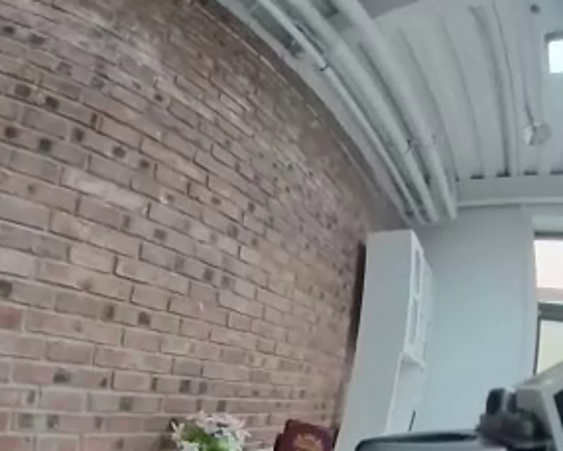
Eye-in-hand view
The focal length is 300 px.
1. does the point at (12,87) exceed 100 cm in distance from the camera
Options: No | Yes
No
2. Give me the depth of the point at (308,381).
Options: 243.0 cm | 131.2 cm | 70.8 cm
131.2 cm
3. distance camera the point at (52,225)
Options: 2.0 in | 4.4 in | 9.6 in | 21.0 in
21.0 in
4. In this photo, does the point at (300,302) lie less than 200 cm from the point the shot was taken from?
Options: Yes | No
Yes
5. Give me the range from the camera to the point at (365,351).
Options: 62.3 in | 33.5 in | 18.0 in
62.3 in
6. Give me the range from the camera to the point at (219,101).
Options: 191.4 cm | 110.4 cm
110.4 cm
